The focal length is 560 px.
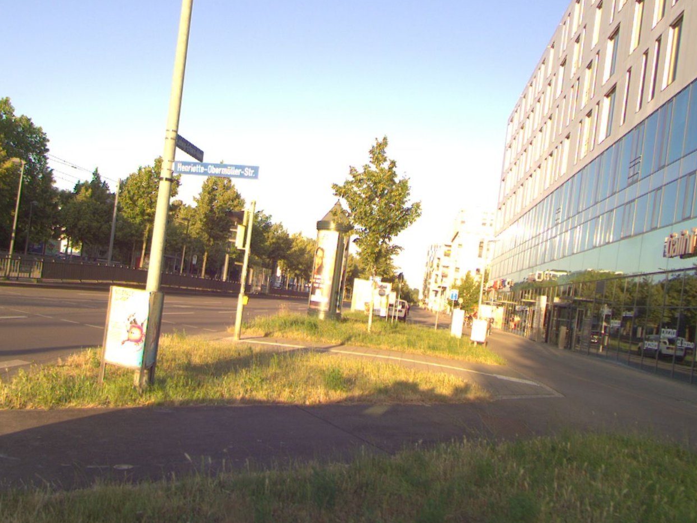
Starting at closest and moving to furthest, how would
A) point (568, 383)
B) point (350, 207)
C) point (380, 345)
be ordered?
point (568, 383), point (380, 345), point (350, 207)

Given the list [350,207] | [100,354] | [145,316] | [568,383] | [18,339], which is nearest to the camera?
[145,316]

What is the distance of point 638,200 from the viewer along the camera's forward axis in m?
26.7

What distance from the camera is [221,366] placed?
8.31 meters

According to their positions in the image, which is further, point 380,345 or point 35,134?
point 35,134

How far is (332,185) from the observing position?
20.3 metres

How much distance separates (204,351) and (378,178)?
11.9 metres

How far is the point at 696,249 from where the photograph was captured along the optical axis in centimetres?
2041

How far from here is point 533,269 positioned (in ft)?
154

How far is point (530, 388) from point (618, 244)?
1924 centimetres

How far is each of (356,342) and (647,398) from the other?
22.6ft

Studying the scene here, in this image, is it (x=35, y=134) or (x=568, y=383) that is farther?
(x=35, y=134)

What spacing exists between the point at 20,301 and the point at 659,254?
900 inches

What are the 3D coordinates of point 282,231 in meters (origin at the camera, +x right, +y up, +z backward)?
(-7.29, 3.15, -60.10)

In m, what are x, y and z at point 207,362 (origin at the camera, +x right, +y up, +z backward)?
(-2.16, -1.50, -8.28)

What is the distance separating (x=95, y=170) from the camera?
65.1 meters

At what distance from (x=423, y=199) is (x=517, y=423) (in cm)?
1377

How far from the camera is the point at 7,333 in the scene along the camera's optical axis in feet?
28.3

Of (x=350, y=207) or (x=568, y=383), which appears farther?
(x=350, y=207)

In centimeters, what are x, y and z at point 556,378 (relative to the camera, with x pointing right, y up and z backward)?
(532, -293, -1503)

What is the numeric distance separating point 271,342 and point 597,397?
7017 millimetres

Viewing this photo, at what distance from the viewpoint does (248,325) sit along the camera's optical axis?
1688 centimetres

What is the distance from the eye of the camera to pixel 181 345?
990 centimetres
